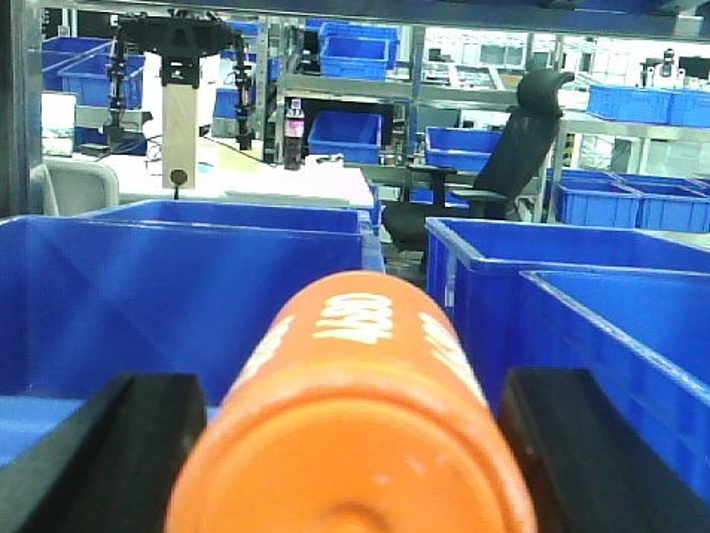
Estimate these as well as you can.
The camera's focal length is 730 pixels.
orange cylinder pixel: column 357, row 392
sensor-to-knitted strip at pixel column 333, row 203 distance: not in view
